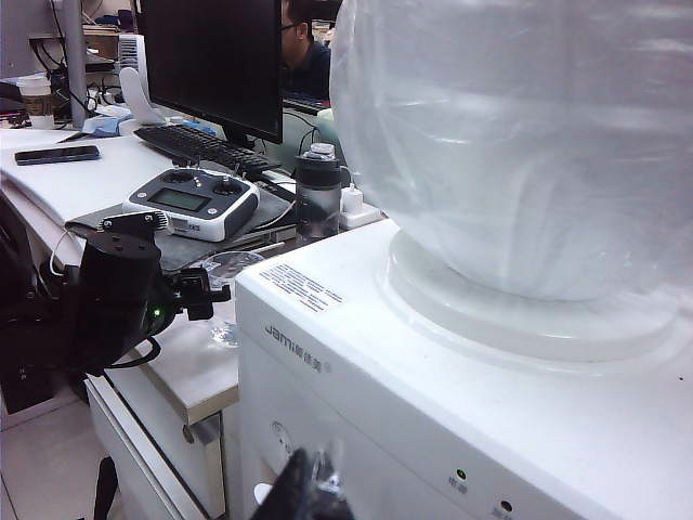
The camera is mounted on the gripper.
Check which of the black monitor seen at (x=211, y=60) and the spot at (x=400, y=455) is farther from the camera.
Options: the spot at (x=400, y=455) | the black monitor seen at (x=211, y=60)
the black monitor seen at (x=211, y=60)
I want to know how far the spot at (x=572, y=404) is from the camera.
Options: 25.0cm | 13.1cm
25.0cm
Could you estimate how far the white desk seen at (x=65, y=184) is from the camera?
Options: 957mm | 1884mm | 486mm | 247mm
957mm
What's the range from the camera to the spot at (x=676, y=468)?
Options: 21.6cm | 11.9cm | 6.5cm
21.6cm
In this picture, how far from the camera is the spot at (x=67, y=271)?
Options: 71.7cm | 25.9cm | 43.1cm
43.1cm
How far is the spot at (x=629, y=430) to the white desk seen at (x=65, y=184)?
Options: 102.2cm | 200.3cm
102.2cm
